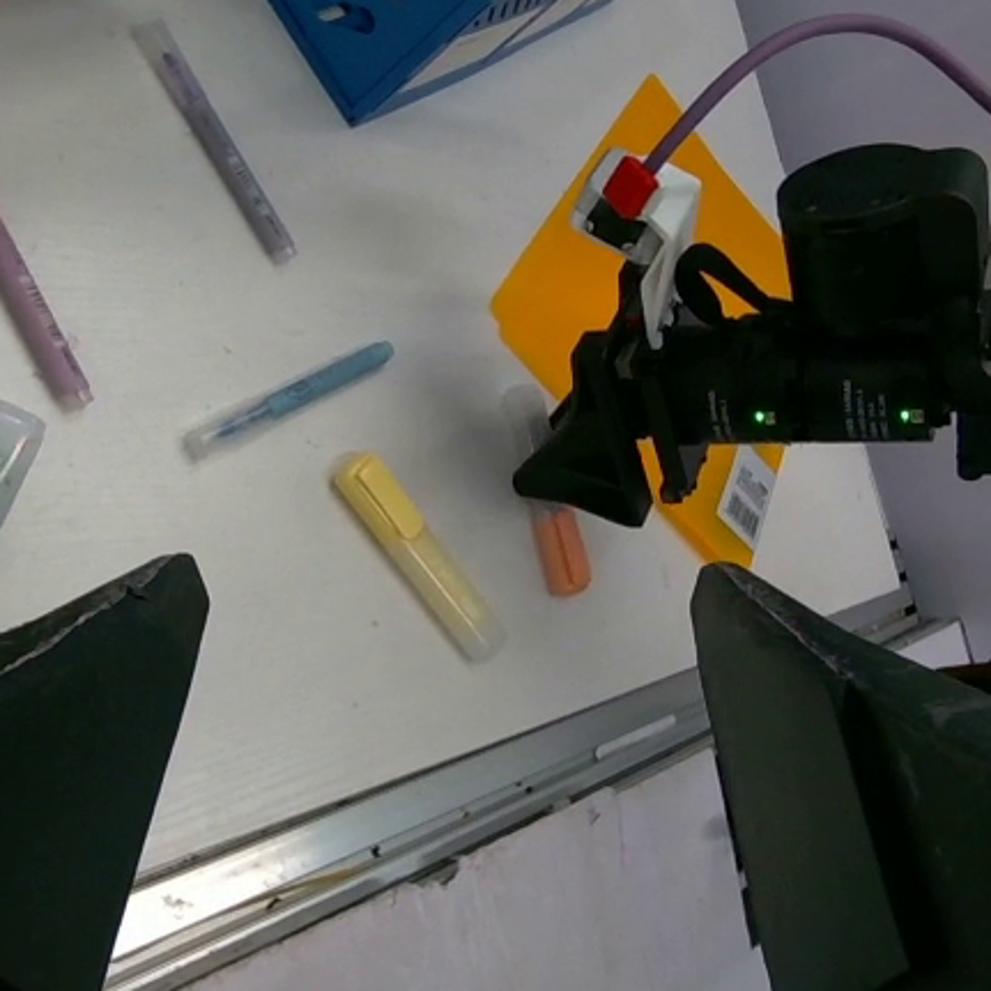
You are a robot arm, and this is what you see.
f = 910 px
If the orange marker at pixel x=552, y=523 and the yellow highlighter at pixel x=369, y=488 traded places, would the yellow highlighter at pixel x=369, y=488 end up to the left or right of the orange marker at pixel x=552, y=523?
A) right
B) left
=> A
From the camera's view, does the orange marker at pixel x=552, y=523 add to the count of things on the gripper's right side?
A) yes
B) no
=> A
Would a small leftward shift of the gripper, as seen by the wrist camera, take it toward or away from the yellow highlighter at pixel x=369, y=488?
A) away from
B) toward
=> B
